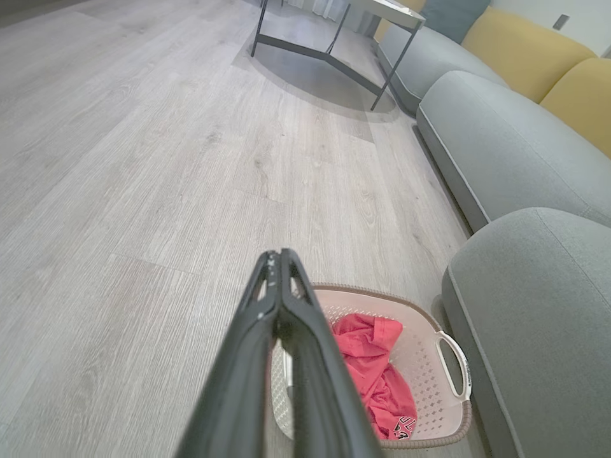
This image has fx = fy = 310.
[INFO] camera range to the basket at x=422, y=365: 0.568 m.
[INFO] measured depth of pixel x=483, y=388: 0.596 m.
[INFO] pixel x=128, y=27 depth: 1.333 m.
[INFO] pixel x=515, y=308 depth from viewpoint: 0.584 m.
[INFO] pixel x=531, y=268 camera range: 0.583 m.
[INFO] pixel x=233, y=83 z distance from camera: 1.310 m.
